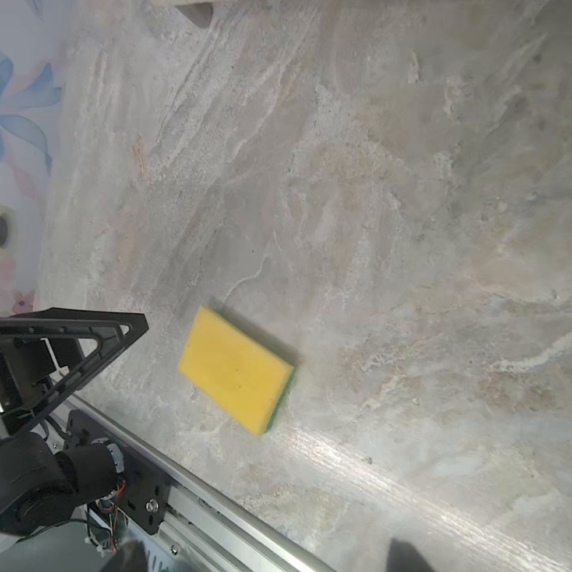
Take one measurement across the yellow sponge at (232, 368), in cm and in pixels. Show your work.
Actual span ≈ 6.8 cm
Edges: (212, 398), (252, 340)
Apparent span = sqrt((252 - 212)^2 + (398 - 340)^2) = 70 px
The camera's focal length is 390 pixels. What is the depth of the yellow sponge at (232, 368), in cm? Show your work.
Distance from the camera = focal length * actual span / apparent span = 390 * 6.8 / 70 = 37.9 cm
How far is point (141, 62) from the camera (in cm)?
47.2
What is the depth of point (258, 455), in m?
0.378
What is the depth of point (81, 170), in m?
0.541
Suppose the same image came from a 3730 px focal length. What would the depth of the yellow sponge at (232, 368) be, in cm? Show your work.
Distance from the camera = focal length * actual span / apparent span = 3730 * 6.8 / 70 = 362.3 cm
